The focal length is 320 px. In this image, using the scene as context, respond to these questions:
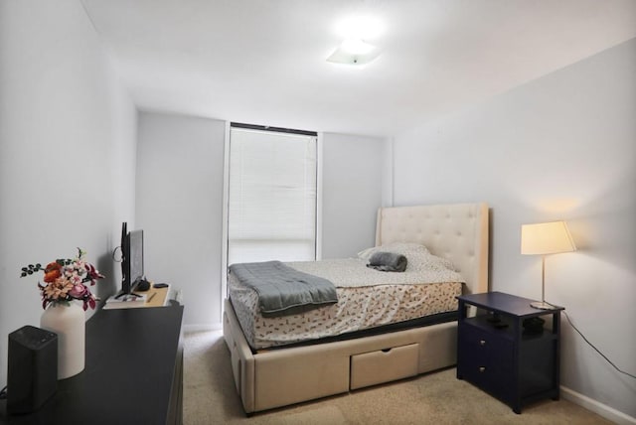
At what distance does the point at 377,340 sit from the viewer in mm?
2488

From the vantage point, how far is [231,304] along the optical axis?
10.2ft

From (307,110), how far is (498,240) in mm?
2307

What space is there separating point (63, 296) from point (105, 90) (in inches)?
71.3

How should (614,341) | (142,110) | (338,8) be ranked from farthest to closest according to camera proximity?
(142,110)
(614,341)
(338,8)

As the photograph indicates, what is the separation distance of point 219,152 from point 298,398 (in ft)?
9.36

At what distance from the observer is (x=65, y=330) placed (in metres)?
1.03

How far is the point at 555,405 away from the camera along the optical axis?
2.31 m

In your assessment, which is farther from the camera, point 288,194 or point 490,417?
point 288,194

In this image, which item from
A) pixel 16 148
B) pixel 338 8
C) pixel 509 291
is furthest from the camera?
pixel 509 291

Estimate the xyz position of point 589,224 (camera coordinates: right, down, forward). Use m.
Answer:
(1.92, 0.09, 2.28)

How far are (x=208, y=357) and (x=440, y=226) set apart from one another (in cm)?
265

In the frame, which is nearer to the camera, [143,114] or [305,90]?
[305,90]

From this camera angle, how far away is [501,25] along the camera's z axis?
190 centimetres

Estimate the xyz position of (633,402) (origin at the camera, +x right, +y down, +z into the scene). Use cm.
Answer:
(199, 120, 203)

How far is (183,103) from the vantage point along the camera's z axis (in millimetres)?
3344

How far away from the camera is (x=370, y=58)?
2.21 meters

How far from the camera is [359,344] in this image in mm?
2424

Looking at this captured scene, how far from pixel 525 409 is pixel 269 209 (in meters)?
3.22

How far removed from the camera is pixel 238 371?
7.60ft

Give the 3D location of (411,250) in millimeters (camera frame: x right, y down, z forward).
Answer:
(986, 402, 3381)

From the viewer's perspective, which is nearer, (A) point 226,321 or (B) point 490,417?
(B) point 490,417

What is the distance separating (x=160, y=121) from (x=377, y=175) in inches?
115
